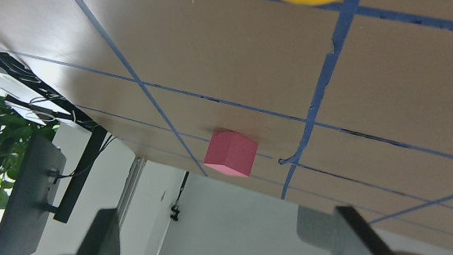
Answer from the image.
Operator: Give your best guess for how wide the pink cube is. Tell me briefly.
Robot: 7.6 centimetres, roughly.
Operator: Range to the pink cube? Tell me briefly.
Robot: Close to 60.3 centimetres.
